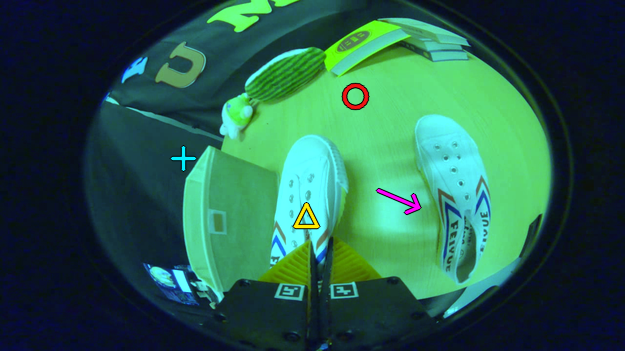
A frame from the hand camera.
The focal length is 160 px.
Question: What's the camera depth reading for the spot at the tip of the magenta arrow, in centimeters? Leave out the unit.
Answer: 18.0

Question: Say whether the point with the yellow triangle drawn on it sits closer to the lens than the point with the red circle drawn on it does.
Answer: yes

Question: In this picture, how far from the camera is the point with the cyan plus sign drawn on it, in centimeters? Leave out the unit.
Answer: 72.1

